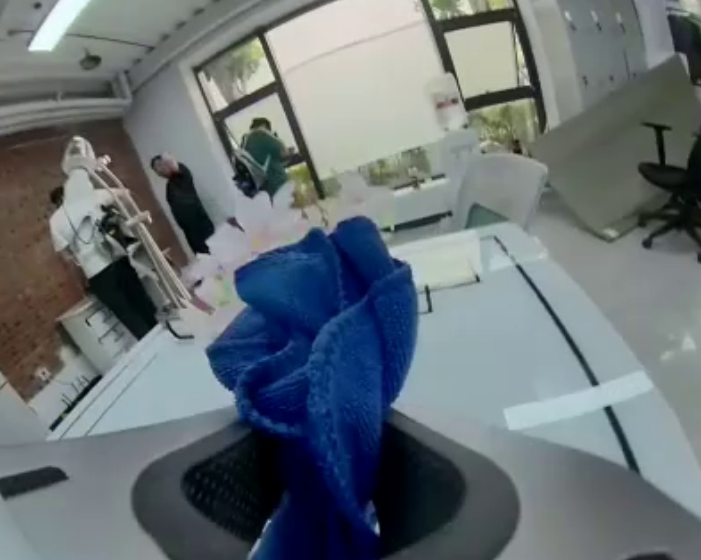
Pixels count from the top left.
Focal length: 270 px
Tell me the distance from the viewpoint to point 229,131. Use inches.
109.6 in

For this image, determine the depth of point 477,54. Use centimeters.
208.5 cm

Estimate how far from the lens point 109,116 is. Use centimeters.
226.2 cm

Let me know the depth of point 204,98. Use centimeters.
253.0 cm

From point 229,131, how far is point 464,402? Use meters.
3.539 m

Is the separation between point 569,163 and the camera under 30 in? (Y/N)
N

